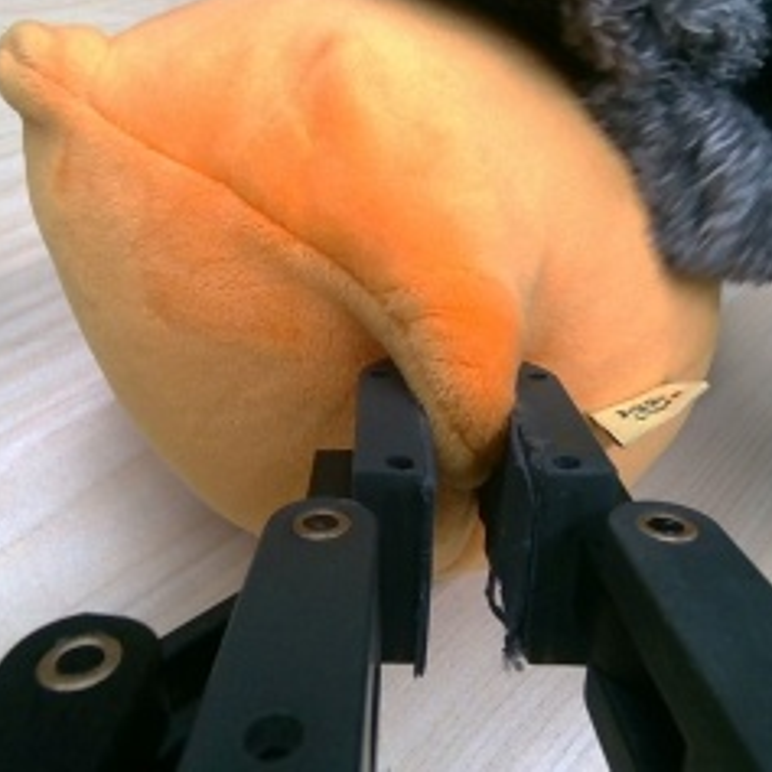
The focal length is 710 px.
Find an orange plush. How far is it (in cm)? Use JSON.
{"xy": [337, 193], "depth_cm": 10.0}
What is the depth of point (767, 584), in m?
0.062
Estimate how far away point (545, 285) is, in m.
0.102
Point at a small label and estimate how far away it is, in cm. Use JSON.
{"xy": [633, 418], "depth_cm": 11.8}
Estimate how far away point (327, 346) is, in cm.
9.7
